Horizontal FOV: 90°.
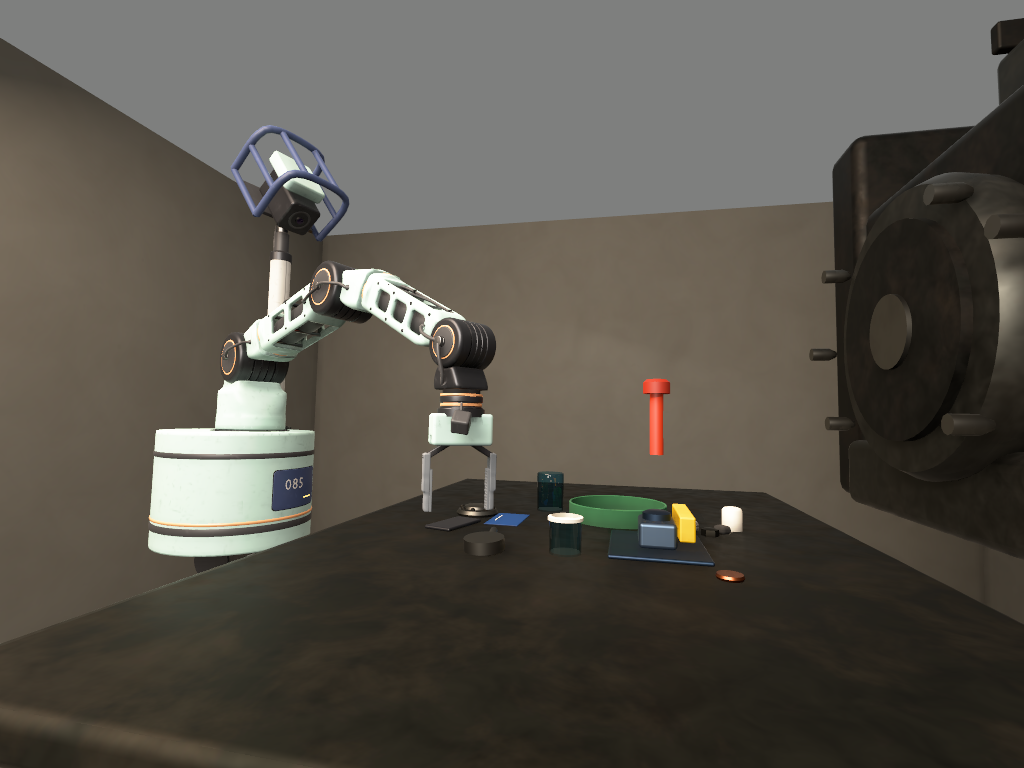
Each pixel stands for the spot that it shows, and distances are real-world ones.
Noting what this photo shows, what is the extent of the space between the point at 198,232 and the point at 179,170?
31.8 centimetres

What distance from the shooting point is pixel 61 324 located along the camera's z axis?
2.148 m

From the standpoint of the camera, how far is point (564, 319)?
3.526 meters

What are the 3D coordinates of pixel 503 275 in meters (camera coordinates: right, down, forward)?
(-0.061, -0.775, 3.646)

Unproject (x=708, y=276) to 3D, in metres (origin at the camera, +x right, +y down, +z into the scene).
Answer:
(1.285, -0.703, 3.338)

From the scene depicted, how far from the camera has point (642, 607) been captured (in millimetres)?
671

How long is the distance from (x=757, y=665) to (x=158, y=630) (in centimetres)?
64.6

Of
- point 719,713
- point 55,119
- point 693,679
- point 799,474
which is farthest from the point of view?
point 799,474

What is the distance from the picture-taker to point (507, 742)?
38.5 cm

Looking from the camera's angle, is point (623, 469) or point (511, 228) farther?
point (511, 228)

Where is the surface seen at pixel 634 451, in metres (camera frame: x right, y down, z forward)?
(0.807, 0.444, 3.360)

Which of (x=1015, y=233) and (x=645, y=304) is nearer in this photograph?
(x=1015, y=233)

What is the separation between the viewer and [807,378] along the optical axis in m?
3.165

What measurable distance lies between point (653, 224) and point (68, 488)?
3.465m

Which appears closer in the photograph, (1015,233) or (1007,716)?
(1007,716)

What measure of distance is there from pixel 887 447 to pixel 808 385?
2.090 meters

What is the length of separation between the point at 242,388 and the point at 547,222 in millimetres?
2816

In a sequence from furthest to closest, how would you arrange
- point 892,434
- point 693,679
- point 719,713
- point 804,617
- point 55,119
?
point 55,119
point 892,434
point 804,617
point 693,679
point 719,713

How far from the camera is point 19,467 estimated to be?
6.565 feet

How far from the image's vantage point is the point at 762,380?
322.0 centimetres

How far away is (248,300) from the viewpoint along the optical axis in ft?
10.523

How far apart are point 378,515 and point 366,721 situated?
2.901ft

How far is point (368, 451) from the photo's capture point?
3776 millimetres
